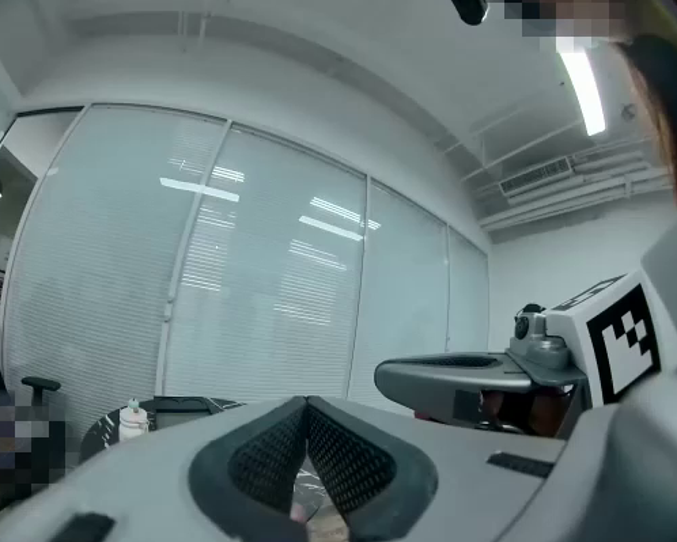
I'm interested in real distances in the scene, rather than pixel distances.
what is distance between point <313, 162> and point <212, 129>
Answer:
0.70 metres
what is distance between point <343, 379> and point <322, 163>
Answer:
1.45 metres
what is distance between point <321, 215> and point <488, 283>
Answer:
2.35 metres
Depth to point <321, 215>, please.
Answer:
1.30 metres
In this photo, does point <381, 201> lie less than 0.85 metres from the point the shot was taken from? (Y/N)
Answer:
N
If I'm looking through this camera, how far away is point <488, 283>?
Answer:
2.40 metres
